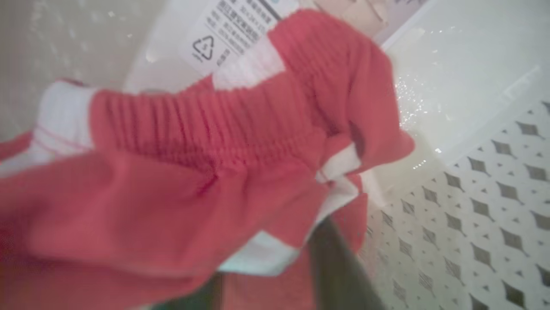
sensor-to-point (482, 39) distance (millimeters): 85
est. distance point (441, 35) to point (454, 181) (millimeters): 74
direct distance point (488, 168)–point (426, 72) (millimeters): 58
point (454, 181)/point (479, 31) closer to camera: point (479, 31)
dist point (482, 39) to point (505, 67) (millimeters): 20
